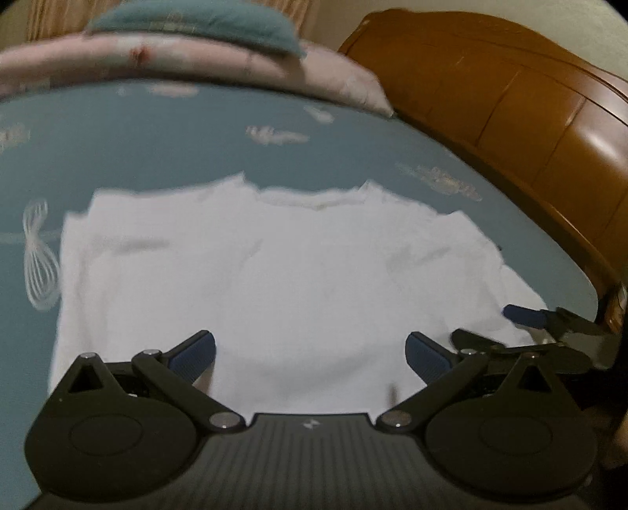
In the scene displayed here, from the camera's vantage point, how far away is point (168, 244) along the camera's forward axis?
20.5 centimetres

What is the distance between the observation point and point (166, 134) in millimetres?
376

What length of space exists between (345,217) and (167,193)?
0.186m

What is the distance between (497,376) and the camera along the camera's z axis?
79 mm

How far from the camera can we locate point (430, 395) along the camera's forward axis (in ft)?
0.226

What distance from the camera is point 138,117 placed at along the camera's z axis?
41.1 centimetres

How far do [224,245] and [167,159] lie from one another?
0.617ft

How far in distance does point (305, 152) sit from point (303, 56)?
0.531 metres

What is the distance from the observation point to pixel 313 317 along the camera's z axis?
19.5 centimetres

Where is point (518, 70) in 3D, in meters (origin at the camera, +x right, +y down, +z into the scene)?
(0.717, -0.669, 0.640)

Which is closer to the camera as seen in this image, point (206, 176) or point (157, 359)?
point (157, 359)

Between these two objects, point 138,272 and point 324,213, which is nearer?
point 138,272

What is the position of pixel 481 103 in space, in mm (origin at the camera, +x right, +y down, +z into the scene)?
(599, -564, 780)

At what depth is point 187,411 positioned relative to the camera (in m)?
0.063

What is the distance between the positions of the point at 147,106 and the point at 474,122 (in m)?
0.980

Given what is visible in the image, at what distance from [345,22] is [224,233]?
96.62 inches

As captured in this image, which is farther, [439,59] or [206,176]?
[439,59]

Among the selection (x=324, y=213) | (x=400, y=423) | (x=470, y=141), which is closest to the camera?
(x=400, y=423)

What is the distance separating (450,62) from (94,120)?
3.950ft

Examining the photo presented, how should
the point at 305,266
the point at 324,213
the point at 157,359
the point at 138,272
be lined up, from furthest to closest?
the point at 324,213 > the point at 305,266 > the point at 138,272 > the point at 157,359

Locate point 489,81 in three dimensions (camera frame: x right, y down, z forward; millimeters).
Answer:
(636, -654, 740)

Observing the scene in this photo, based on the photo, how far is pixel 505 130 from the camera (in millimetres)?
717

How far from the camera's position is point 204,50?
0.636m
